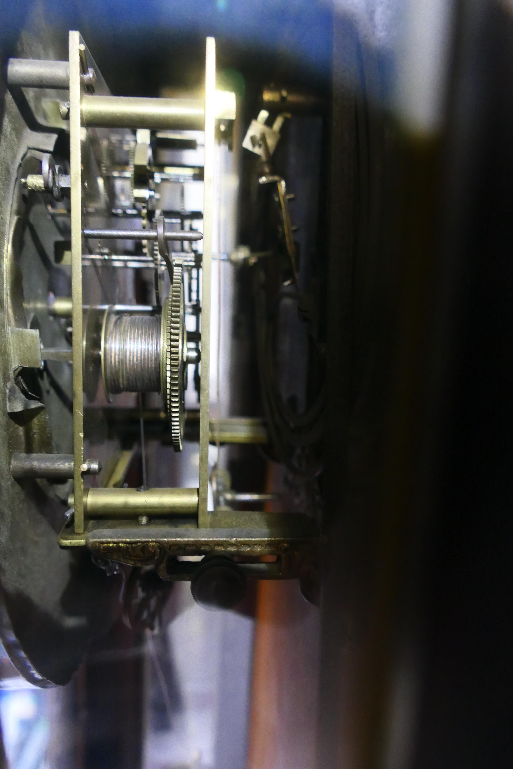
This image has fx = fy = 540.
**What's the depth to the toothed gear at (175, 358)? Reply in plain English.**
Depth: 14.2 cm.

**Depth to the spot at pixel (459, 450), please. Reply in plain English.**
It's 10.5 cm away.

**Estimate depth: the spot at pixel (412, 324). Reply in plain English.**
Estimated at 10.3 cm.

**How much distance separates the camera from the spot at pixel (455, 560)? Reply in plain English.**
10.9 cm from the camera.

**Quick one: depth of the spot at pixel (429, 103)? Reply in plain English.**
It's 9.9 cm away.

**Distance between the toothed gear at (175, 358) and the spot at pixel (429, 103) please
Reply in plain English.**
Approximately 8.1 cm.

